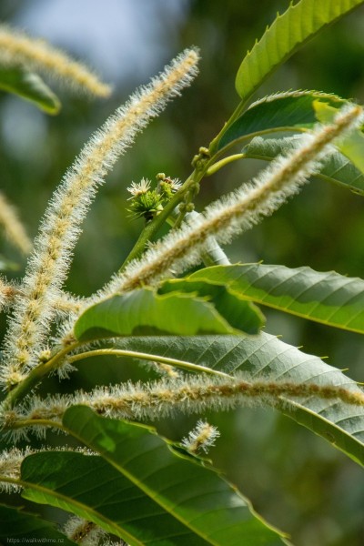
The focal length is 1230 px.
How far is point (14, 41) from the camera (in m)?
0.681
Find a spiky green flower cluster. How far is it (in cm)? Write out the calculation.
Pixel: (151, 196)
Endpoints: (129, 211), (177, 180)
Apparent size = sqrt((177 - 129)**2 + (211 - 180)**2) = 57 px
Physical size ~ 3.2 cm
Depth = focal length * physical size / apparent size = 1230 * 3.2 / 57 = 69.1 cm
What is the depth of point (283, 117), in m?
0.646
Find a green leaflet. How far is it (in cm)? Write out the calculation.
Pixel: (160, 488)
Endpoints: (64, 424), (277, 544)
Apparent size = sqrt((277 - 64)**2 + (544 - 424)**2) = 244 px
Physical size ~ 10.8 cm
Depth = focal length * physical size / apparent size = 1230 * 10.8 / 244 = 54.4 cm
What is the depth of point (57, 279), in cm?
61.7
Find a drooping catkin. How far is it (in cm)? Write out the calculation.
Pixel: (236, 208)
Endpoints: (101, 298), (361, 117)
Apparent size = sqrt((361 - 101)**2 + (298 - 117)**2) = 317 px
Physical size ~ 14.0 cm
Depth = focal length * physical size / apparent size = 1230 * 14.0 / 317 = 54.3 cm
